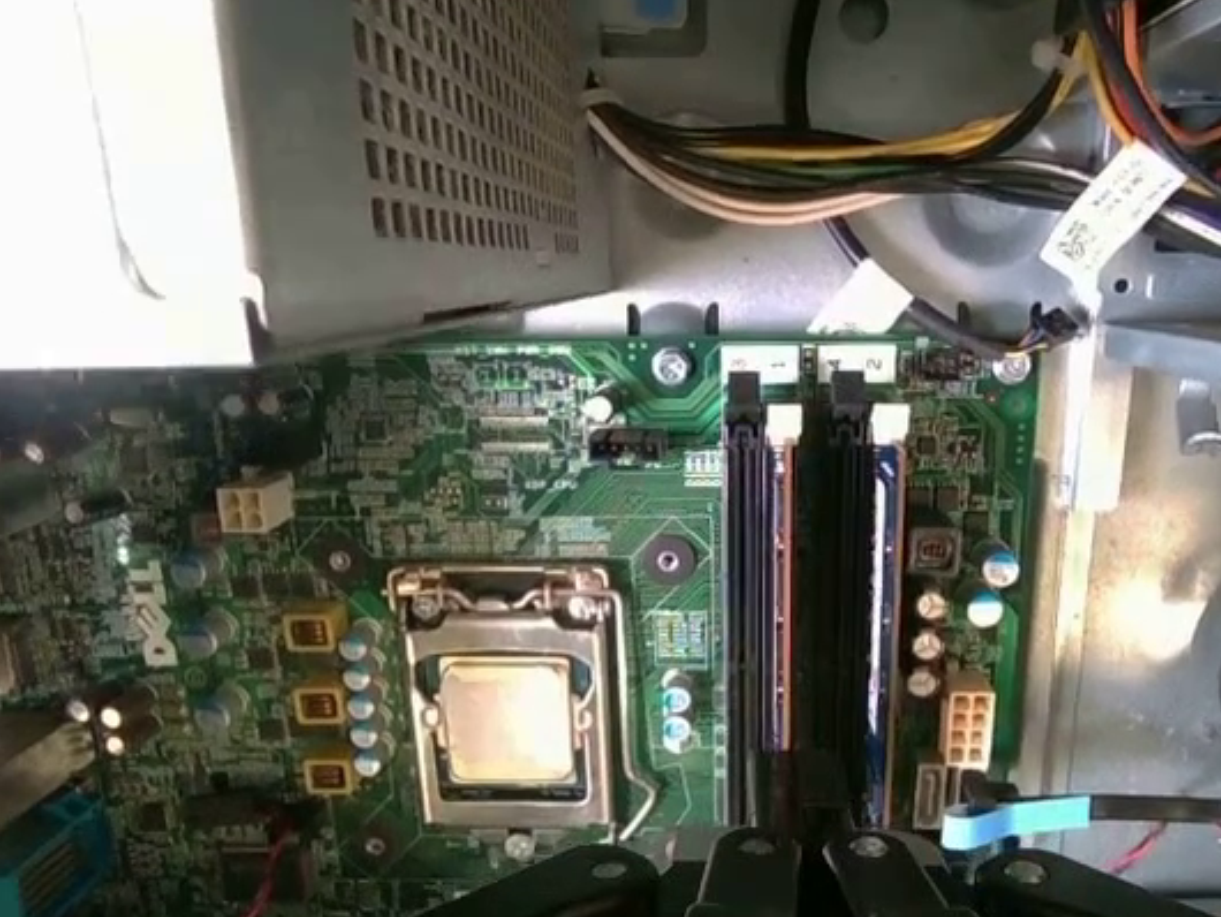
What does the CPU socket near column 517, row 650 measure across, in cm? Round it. 5 cm
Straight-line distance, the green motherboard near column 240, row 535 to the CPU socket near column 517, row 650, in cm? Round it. 7 cm
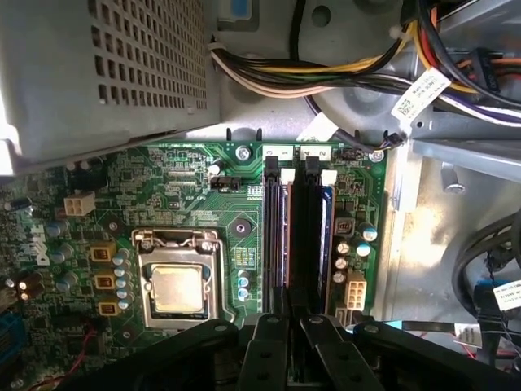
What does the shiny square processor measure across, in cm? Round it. 3 cm
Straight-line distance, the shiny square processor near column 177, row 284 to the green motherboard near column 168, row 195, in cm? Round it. 5 cm
